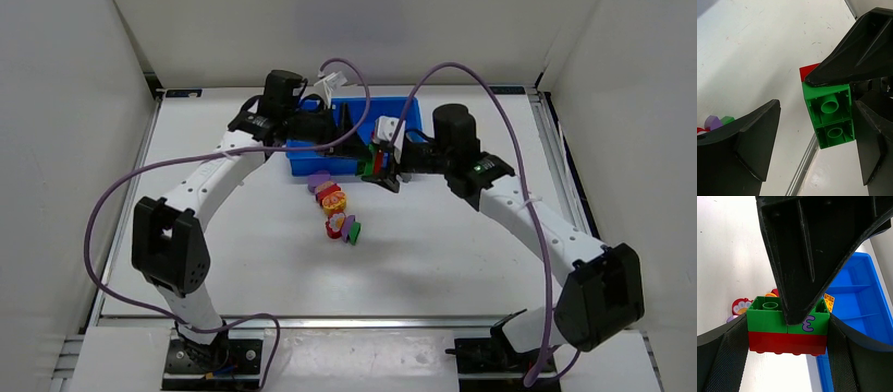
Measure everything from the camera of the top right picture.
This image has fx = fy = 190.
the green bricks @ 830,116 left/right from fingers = 1.2 centimetres to the right
